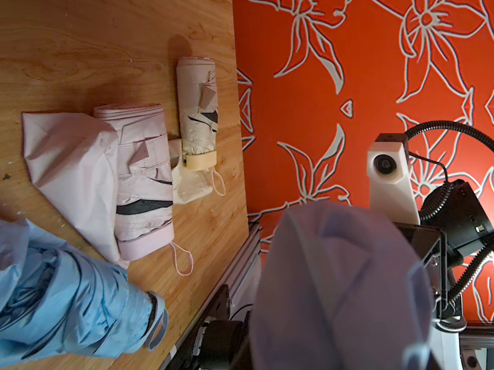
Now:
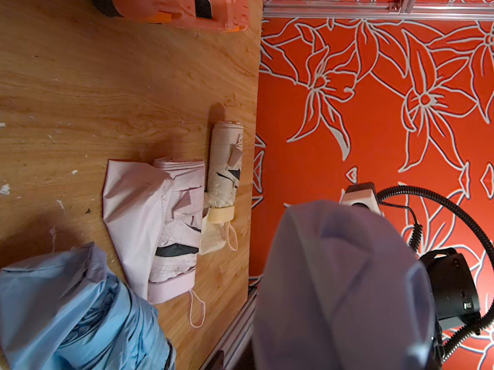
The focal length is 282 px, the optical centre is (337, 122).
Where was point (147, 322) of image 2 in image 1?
[109, 289]
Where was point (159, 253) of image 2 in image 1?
[121, 211]
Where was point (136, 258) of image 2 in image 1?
[91, 220]
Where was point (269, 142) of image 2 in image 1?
[255, 78]
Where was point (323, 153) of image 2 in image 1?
[315, 87]
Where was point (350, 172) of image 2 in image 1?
[345, 105]
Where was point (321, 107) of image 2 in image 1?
[309, 35]
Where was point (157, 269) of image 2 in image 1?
[123, 227]
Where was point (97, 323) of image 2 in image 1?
[35, 303]
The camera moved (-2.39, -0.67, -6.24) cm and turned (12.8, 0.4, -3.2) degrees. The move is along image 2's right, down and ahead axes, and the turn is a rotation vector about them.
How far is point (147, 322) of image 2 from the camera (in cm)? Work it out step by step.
In image 1: (109, 289)
Lens distortion: small, but non-square pixels can throw off triangulation
Depth ≈ 26.6 cm
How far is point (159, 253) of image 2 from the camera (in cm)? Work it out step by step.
In image 1: (121, 211)
Lens distortion: small, but non-square pixels can throw off triangulation
Depth ≈ 32.6 cm
